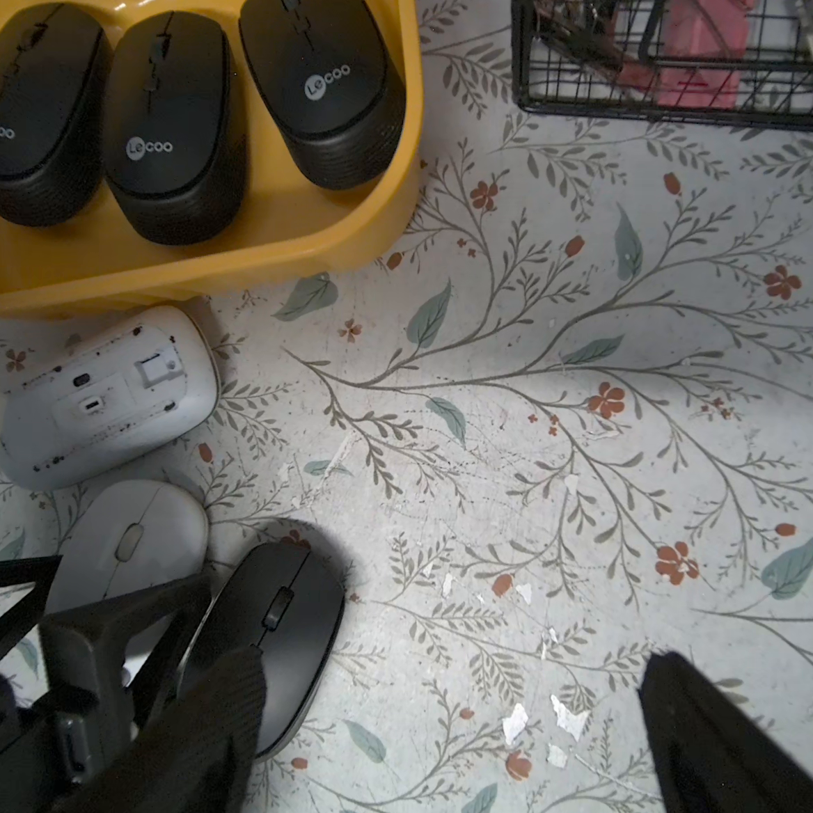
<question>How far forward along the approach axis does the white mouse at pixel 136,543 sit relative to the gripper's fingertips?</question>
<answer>4.0 in</answer>
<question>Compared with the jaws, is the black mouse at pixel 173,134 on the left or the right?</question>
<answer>left</answer>
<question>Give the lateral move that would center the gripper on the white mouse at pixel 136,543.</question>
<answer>5.8 in left</answer>
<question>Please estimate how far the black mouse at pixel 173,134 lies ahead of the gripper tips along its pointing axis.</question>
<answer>6.6 in</answer>
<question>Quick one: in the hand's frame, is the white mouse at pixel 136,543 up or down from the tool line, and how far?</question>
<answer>2.3 in down</answer>
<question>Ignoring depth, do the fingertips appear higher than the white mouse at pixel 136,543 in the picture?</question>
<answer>no</answer>
